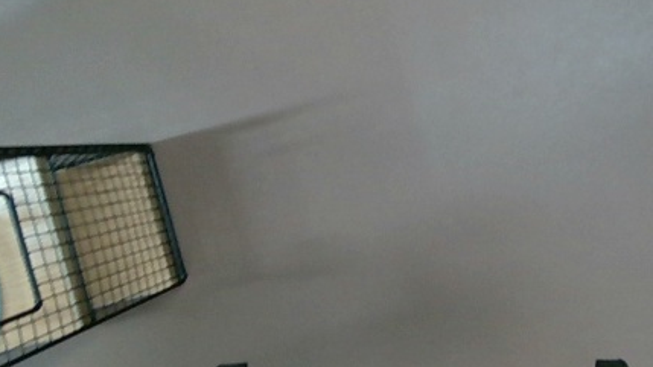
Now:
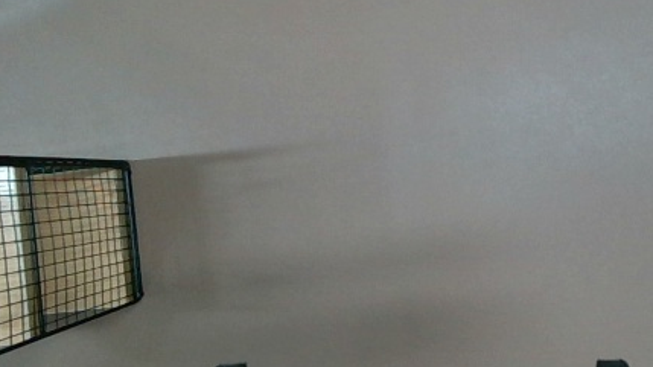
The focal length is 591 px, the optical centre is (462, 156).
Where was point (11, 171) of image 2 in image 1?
[32, 161]
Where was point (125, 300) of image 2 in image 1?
[170, 283]
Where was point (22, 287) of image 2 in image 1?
[64, 277]
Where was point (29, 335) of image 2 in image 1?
[80, 324]
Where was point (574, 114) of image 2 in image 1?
[602, 28]
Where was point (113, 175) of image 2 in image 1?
[137, 159]
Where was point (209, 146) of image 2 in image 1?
[228, 116]
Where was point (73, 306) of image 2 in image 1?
[119, 293]
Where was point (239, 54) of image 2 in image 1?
[244, 16]
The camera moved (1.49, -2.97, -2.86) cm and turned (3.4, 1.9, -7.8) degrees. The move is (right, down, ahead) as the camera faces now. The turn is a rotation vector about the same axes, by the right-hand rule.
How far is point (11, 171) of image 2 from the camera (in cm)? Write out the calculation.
Match in image 1: (32, 161)
Lens distortion: small
Without the rotation = (32, 161) rotated by (-3.4, -1.9, 7.8) degrees = (3, 135)
Shift in y = 135 - 171 = -36 px
Pixels from centre = 135 - 156 = -21 px
Depth = (focal length * move down - pixels from centre * move ahead) / shift = (591 * (-2.97) - (-21) * (-2.86)) / (-36) = (-1755.27 - 60.06) / (-36) = -1815.33 / (-36) = 50.4 cm
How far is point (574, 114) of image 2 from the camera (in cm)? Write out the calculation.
Match in image 1: (602, 28)
Lens distortion: small
Without the rotation = (602, 28) rotated by (-3.4, -1.9, 7.8) degrees = (594, 83)
Shift in y = 83 - 114 = -31 px
Pixels from centre = 83 - 156 = -73 px
Depth = (focal length * move down - pixels from centre * move ahead) / shift = (591 * (-2.97) - (-73) * (-2.86)) / (-31) = (-1755.27 - 208.78) / (-31) = -1964.05 / (-31) = 63.4 cm
